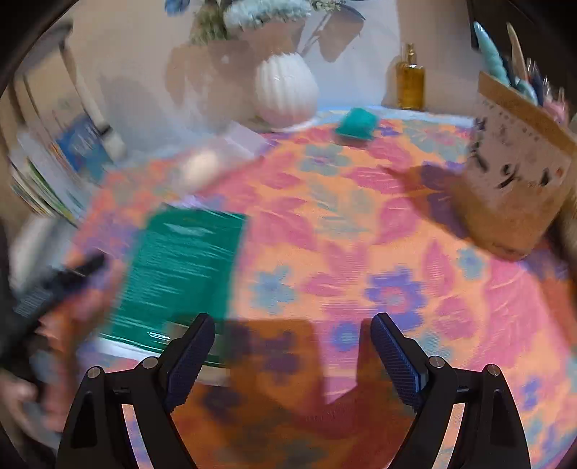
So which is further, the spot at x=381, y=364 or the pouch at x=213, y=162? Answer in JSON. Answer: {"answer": "pouch at x=213, y=162"}
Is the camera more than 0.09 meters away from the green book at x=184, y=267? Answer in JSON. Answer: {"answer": true}
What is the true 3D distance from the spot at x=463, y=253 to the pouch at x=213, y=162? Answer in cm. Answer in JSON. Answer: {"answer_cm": 25.1}
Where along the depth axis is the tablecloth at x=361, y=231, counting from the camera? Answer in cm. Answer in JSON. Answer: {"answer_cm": 15.7}
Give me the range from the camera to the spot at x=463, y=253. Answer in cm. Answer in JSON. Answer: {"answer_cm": 12.6}
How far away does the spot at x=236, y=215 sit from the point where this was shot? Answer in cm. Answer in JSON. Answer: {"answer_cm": 19.0}
